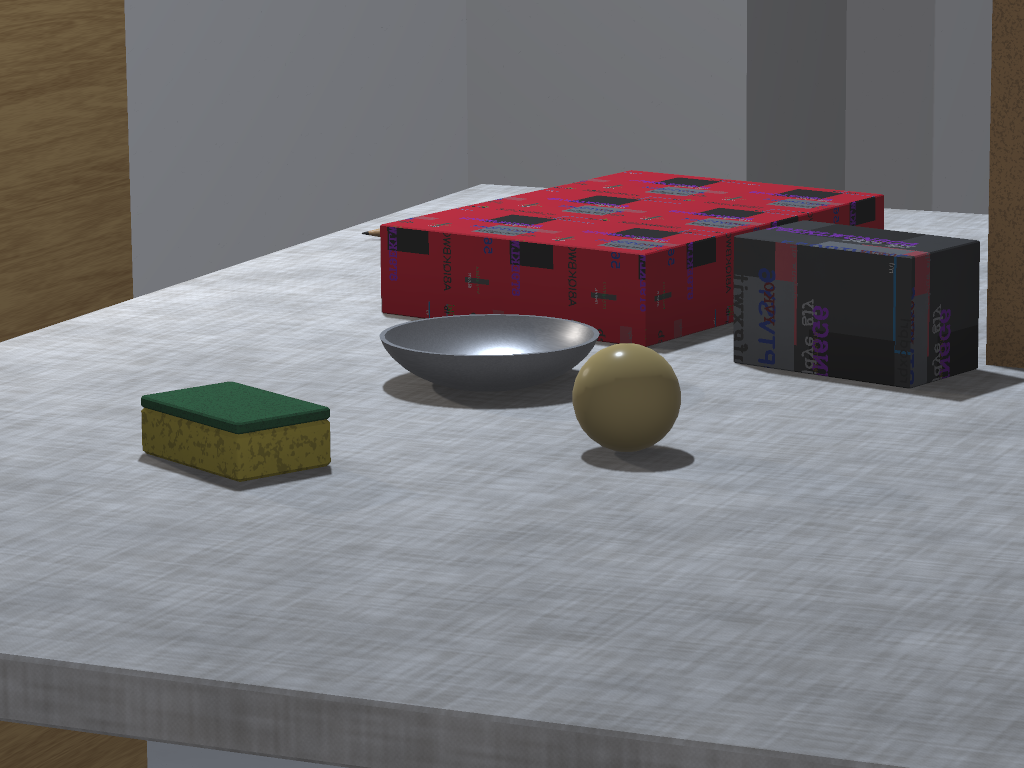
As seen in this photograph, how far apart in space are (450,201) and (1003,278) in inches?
28.39

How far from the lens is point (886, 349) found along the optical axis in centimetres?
206.5

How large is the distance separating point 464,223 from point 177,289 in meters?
0.218

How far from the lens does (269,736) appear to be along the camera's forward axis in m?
1.494

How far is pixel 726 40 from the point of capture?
16.290ft

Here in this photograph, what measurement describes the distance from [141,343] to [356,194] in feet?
11.520

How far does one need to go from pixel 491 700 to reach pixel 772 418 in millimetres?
549

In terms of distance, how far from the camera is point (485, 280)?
224.7 centimetres

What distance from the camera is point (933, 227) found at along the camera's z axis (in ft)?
8.560

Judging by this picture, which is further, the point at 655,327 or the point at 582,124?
the point at 582,124

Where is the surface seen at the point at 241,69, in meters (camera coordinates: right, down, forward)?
(-0.411, -0.478, 5.547)

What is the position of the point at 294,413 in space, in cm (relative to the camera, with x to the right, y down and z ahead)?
(-11.1, 1.5, 186.3)

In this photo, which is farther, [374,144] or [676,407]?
[374,144]

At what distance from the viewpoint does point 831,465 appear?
1875 mm

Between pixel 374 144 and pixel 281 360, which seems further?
pixel 374 144

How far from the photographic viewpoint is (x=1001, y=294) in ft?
6.931

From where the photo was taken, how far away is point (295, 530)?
1750 mm
